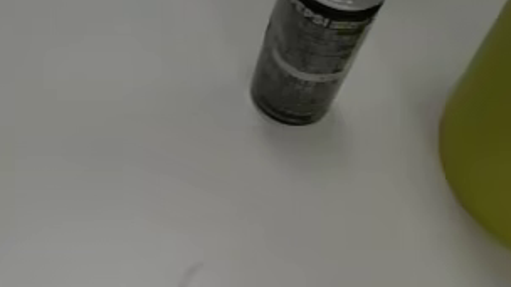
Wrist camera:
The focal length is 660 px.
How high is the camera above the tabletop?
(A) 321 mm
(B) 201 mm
(A) 321 mm
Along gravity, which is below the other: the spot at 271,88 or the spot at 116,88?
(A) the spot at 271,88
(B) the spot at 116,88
(B) the spot at 116,88
